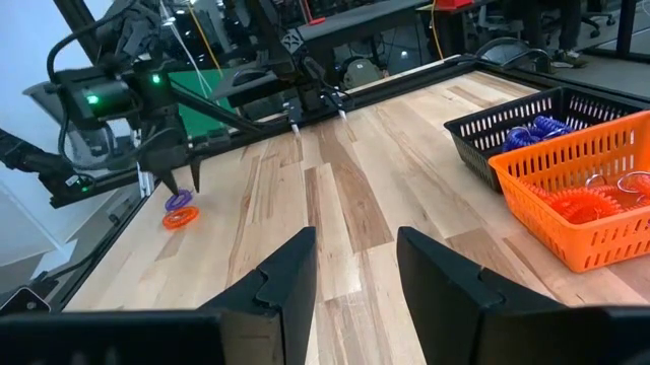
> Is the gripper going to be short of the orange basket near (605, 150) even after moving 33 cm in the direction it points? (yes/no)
no
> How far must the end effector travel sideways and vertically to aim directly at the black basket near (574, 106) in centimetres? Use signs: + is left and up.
[-27.3, 0.6]
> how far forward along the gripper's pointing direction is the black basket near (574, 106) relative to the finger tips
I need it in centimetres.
29.4
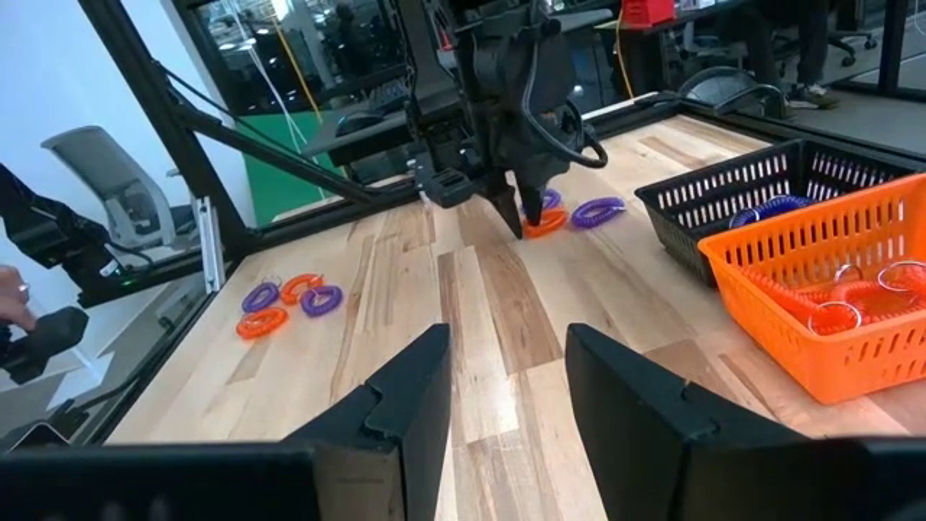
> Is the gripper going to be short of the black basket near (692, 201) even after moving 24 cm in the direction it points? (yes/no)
yes
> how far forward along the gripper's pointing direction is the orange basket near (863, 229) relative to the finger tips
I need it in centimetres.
19.9
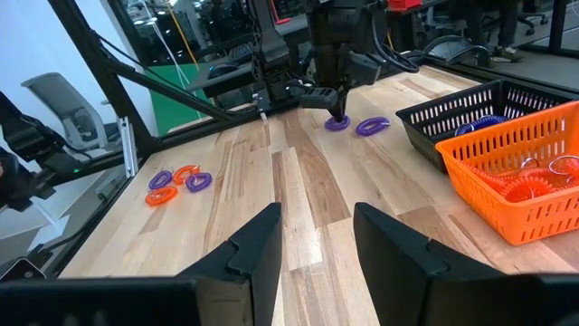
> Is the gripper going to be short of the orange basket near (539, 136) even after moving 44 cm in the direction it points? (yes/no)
no
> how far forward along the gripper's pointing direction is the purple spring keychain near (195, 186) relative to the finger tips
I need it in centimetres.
36.0
